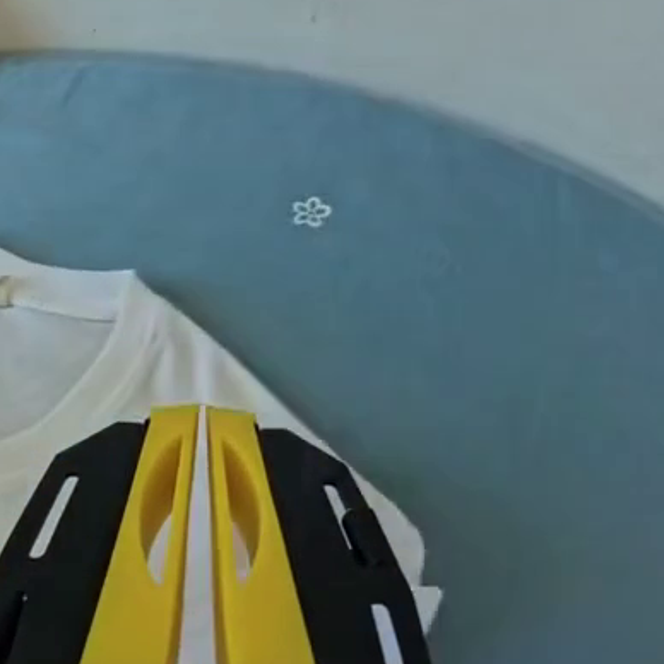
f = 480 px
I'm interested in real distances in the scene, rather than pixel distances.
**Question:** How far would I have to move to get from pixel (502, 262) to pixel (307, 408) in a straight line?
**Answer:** 15.5 centimeters

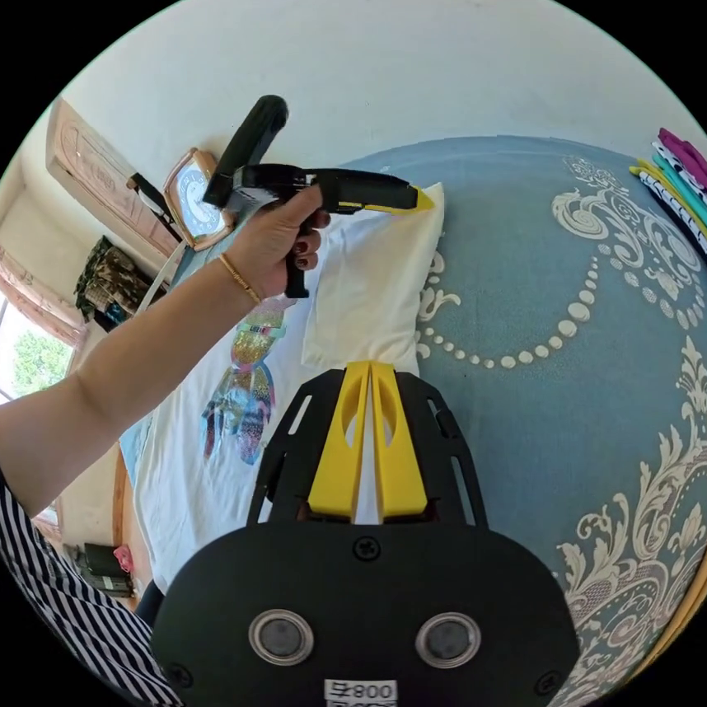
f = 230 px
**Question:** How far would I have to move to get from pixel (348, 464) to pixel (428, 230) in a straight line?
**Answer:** 26.8 centimeters

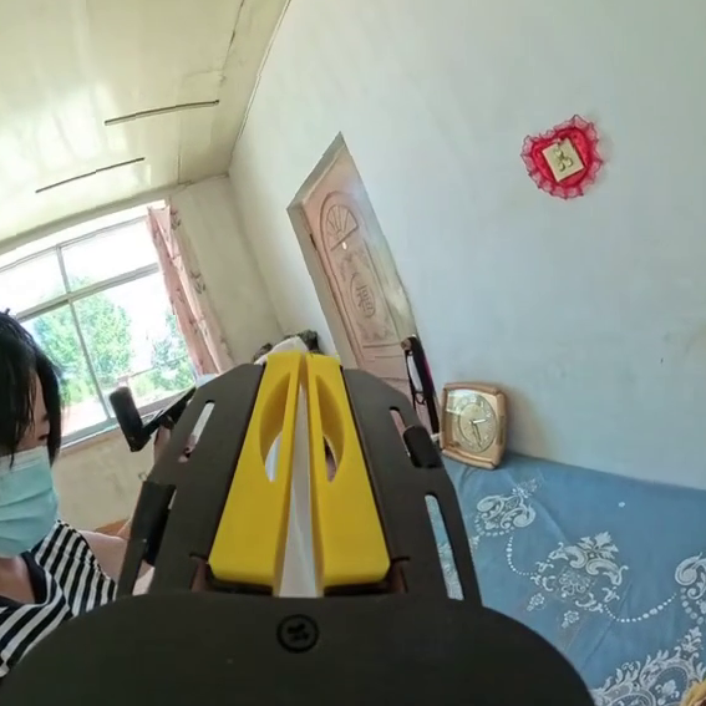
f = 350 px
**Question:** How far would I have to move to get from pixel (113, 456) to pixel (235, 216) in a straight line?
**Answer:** 301.5 centimeters

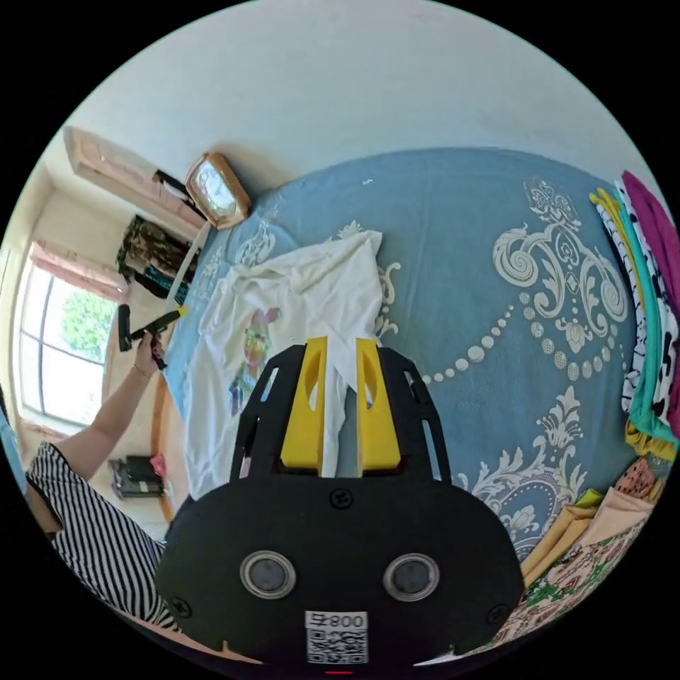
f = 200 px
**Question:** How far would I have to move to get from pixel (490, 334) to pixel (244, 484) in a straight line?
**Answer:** 28.8 centimeters

